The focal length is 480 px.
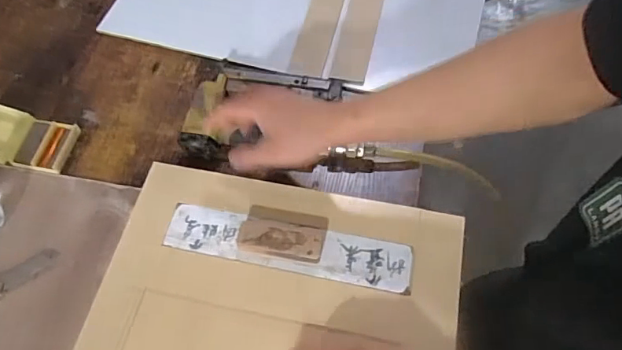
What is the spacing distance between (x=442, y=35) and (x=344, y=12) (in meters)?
0.151

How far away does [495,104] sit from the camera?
0.416 meters

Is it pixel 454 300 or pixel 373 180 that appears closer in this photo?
pixel 454 300

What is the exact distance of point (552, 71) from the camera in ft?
1.278

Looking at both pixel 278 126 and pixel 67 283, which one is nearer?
pixel 278 126

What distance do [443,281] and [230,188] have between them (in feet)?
0.888

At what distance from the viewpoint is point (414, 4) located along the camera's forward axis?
0.748 meters

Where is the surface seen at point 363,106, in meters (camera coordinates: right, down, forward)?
(0.050, -0.065, 0.464)

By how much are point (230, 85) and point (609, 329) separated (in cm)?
50.2

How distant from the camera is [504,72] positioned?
0.406 meters

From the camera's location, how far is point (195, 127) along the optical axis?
23.91 inches

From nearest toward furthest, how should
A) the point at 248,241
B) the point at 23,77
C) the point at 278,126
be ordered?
1. the point at 278,126
2. the point at 248,241
3. the point at 23,77

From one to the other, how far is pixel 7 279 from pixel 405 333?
455 mm

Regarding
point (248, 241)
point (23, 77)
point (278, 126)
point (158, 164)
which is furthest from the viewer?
point (23, 77)

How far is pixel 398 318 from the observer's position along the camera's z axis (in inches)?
20.07

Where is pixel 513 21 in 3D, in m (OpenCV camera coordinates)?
(0.813, -0.615, 1.959)

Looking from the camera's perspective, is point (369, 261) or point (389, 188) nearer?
point (369, 261)

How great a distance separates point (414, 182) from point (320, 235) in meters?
0.154

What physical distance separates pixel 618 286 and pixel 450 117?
184 mm

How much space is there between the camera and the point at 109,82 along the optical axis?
2.280 ft

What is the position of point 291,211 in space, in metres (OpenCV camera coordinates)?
(-0.024, 0.044, 0.572)

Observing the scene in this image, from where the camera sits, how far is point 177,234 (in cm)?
56.3

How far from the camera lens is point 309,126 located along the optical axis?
48.0cm
